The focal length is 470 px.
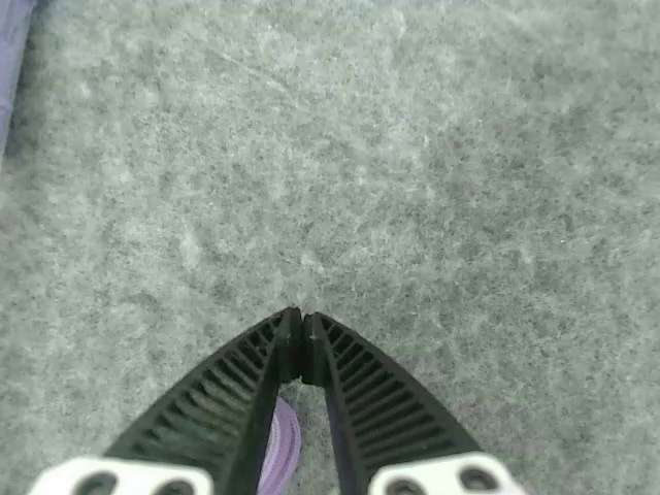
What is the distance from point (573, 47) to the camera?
0.506 ft

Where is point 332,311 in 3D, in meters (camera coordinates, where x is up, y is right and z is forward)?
(-0.022, 0.003, 0.152)

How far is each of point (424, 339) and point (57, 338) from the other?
0.119 metres

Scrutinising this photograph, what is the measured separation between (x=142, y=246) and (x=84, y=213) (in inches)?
0.88

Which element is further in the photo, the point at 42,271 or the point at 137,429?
the point at 42,271

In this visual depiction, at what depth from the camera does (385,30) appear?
0.156 meters

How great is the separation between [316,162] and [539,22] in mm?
87

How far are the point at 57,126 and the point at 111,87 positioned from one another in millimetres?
22

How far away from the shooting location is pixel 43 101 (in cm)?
15.7

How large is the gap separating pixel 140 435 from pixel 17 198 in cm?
11.2

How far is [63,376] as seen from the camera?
0.152m

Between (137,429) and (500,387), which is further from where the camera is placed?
(500,387)

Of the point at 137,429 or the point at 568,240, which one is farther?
the point at 568,240

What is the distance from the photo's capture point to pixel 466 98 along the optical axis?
15.4 cm

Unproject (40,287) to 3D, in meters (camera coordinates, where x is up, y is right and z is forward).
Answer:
(-0.014, -0.093, 0.153)

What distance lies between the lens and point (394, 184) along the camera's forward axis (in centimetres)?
15.3

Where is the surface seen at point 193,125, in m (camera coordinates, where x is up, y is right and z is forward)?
(0.039, -0.044, 0.156)

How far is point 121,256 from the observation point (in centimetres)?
15.4

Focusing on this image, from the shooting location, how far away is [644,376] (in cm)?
14.7

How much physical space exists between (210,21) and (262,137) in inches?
1.71

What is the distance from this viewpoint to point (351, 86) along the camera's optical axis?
0.155 meters
